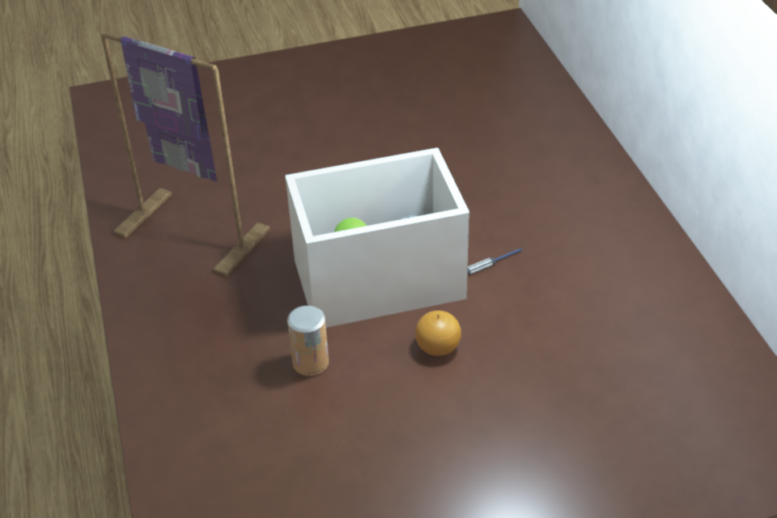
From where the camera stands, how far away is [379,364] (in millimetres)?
2101

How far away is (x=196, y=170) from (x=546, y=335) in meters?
0.758

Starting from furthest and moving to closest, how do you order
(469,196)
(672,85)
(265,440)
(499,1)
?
(499,1)
(469,196)
(672,85)
(265,440)

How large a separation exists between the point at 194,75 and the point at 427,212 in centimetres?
53.7

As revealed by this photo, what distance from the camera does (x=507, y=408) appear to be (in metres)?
2.017

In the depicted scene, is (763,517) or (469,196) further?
(469,196)

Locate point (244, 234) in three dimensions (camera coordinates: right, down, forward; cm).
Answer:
(-29.8, -5.1, 237.9)

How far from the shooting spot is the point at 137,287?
2.269 meters

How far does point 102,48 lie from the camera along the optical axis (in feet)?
14.651

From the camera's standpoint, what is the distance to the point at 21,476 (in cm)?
295.4

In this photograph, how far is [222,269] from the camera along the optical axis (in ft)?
7.490

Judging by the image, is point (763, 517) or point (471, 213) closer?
point (763, 517)

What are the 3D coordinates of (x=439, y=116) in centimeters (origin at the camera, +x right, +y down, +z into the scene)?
(12.0, -33.1, 266.7)

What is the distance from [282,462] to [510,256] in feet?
2.165

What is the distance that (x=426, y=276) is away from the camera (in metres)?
2.153

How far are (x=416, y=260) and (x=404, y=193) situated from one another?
0.617ft

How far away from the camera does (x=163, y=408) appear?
6.686ft
